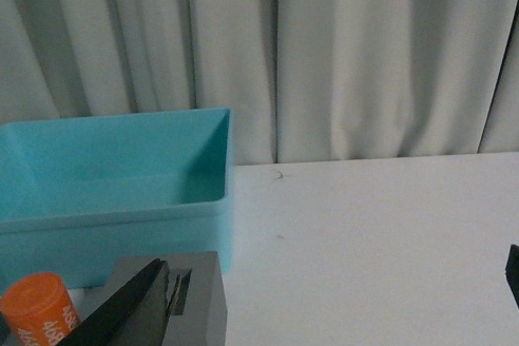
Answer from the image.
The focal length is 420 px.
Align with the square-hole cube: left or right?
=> Left
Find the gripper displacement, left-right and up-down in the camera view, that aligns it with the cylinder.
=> Left: 0.199 m, then down: 0.187 m
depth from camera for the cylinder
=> Roughly 0.320 m
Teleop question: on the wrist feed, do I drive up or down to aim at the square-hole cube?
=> Down
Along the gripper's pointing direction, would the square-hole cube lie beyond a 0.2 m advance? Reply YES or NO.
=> NO
